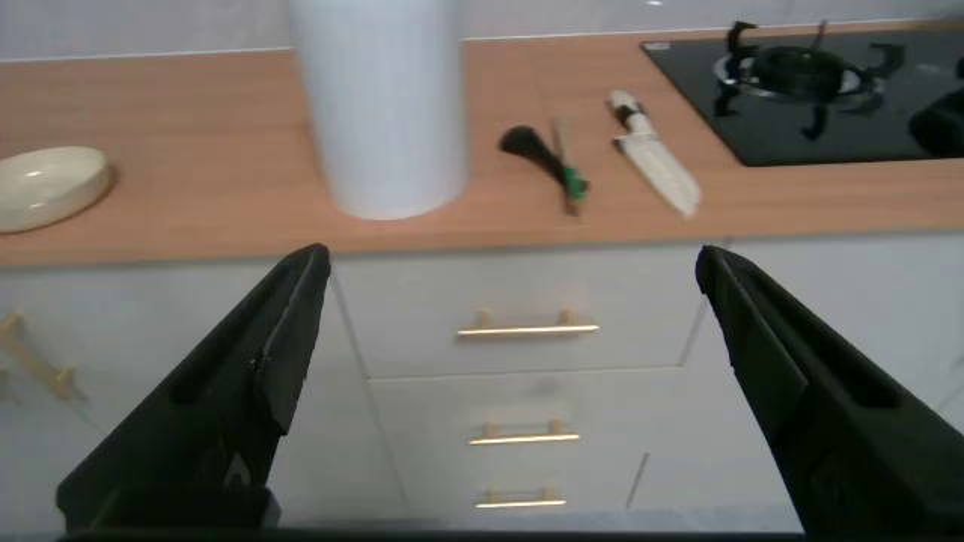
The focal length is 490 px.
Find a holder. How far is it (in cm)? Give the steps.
Location: (377, 104)
Endpoints: (312, 112), (463, 100)
Size in pixels = √((463 - 312)² + (112 - 100)²) = 151 px
Real size ≈ 11.5 cm
Depth = focal length × real size / size in pixels = 490 × 11.5 / 151 = 37.3 cm
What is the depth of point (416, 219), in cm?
39.9
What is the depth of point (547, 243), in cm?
39.7
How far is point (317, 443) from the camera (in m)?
0.623
